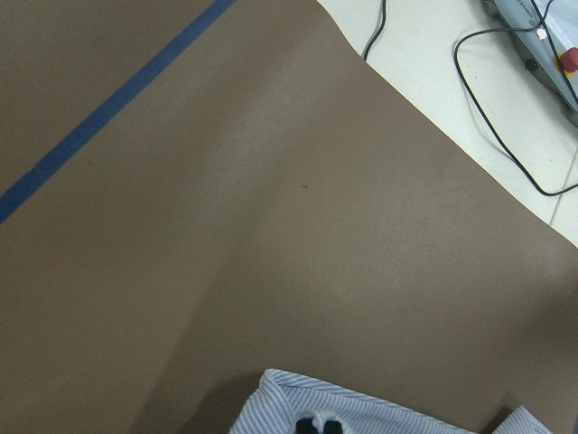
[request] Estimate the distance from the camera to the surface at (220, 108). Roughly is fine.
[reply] 11 in
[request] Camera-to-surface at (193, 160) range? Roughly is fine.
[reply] 10 in
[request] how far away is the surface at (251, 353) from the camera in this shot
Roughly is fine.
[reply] 9 in
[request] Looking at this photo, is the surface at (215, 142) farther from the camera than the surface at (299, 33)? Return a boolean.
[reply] False
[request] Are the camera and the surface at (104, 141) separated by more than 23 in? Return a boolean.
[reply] False
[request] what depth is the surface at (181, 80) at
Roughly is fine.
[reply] 10 in
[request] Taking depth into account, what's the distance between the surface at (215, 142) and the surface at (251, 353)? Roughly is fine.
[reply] 5 in
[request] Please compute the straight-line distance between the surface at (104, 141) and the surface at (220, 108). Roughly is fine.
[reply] 3 in
